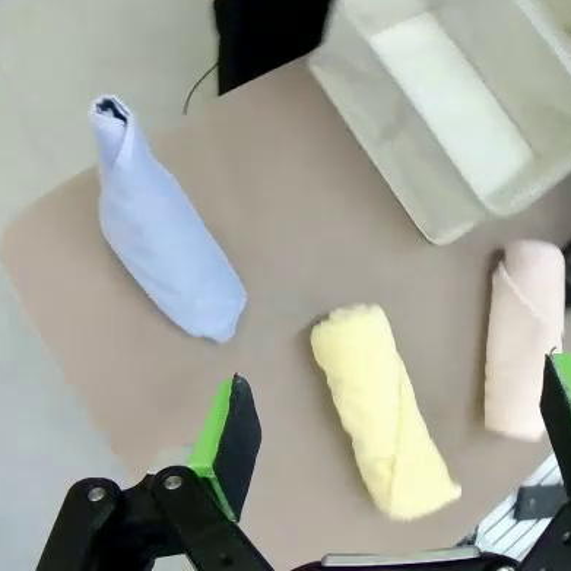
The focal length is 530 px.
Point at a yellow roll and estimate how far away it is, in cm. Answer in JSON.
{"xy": [400, 465], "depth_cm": 49.5}
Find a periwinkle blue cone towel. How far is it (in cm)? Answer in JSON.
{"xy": [155, 231], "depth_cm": 43.0}
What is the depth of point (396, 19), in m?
0.70
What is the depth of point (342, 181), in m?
0.66
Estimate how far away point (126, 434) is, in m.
0.48
